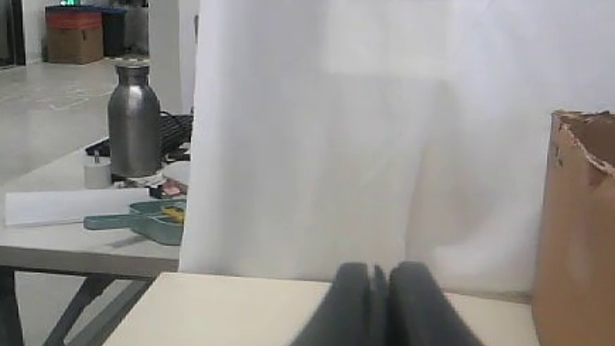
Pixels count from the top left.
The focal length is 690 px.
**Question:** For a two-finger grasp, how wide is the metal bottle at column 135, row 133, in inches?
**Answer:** The width of the metal bottle at column 135, row 133 is 2.9 inches.

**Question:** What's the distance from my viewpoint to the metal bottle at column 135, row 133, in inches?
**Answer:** The metal bottle at column 135, row 133 lies at roughly 41.6 inches from the camera.

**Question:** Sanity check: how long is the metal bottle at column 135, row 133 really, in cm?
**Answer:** In the real world, the longest dimension of the metal bottle at column 135, row 133 is about 17.7 centimetres.

